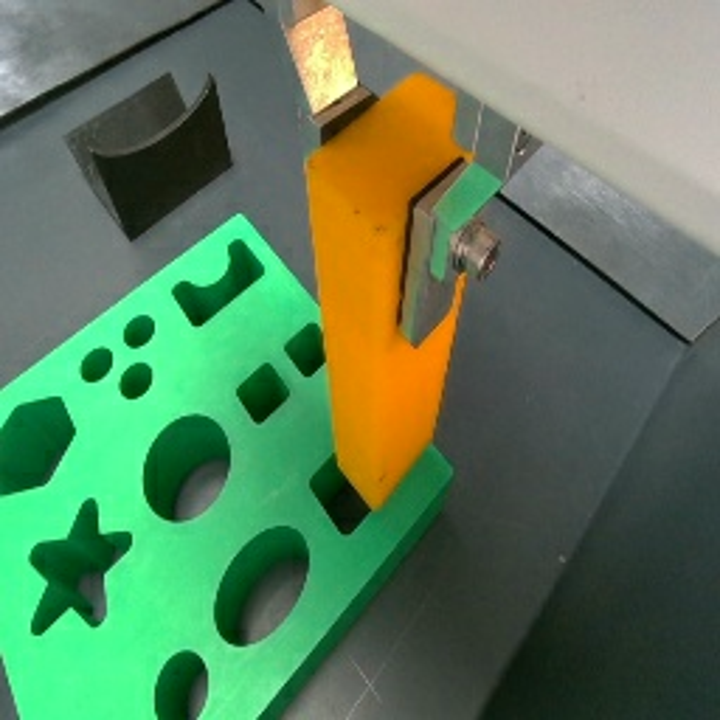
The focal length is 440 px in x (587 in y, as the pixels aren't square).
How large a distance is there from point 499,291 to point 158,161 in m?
0.32

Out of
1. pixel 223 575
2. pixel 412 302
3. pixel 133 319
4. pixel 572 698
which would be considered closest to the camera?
pixel 412 302

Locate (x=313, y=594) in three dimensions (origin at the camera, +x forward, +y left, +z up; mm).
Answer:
(234, 20, -93)

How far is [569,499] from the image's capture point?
0.30 metres

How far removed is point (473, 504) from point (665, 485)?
0.367 feet

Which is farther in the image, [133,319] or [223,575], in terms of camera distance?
[133,319]

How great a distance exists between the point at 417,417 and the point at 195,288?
0.20 m

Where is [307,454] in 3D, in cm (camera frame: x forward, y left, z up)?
(26.8, 2.7, -4.2)

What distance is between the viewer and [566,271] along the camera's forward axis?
39.3 cm

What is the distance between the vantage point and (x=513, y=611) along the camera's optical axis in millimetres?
274

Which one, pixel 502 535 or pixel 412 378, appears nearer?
pixel 412 378

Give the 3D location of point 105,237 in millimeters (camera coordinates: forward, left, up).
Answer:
(419, 236, 90)

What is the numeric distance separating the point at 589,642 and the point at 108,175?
426 mm

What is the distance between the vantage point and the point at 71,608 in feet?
0.76

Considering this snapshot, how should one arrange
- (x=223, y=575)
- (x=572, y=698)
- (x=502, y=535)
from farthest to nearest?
(x=502, y=535), (x=223, y=575), (x=572, y=698)

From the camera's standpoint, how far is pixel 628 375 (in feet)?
1.13

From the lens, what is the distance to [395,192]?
0.12 metres

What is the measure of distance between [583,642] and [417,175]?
0.665ft

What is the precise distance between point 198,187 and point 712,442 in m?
0.44

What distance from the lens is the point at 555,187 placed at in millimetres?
403

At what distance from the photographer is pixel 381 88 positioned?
1.628 feet

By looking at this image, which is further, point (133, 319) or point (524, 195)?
point (524, 195)

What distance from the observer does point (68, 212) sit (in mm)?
435
